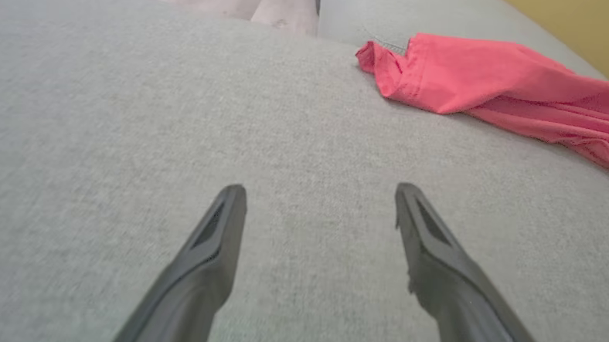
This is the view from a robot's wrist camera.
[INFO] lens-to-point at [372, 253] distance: 7 in
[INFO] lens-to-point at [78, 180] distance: 7 in
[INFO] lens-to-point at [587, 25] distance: 35 in
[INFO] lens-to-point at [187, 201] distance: 7 in
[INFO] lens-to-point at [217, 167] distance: 8 in
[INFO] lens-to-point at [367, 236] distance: 7 in
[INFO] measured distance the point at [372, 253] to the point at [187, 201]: 4 in
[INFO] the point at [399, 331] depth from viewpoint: 6 in
